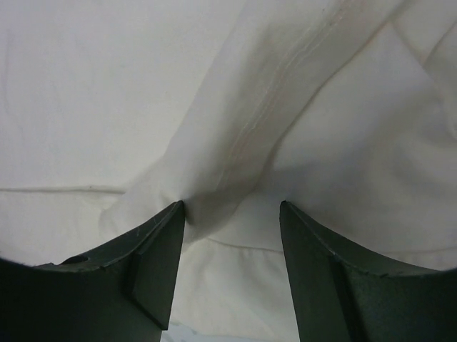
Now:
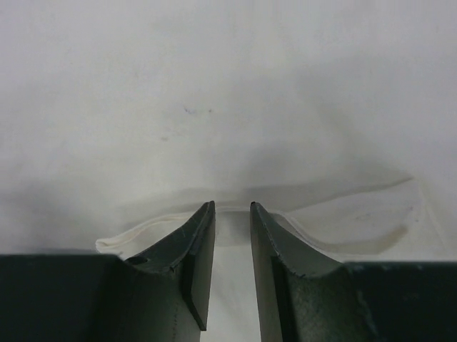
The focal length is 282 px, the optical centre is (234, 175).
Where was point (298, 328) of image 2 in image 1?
on the gripper
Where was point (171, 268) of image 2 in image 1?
on the gripper
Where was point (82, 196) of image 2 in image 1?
[37, 86]
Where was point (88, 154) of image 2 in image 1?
[28, 38]
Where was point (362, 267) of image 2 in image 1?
on the gripper
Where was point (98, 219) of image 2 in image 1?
[54, 106]
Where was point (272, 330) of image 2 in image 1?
on the gripper
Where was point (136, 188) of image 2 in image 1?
[69, 58]
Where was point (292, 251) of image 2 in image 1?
on the gripper
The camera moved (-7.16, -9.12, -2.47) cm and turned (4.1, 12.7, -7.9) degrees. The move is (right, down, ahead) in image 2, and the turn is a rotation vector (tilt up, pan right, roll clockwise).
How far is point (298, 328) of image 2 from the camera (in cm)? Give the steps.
Same point in image 1: it moves with the camera, so can't triangulate
Estimated depth ≈ 5.6 cm
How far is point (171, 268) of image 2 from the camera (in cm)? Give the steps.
Same point in image 1: it moves with the camera, so can't triangulate
Estimated depth ≈ 6.1 cm
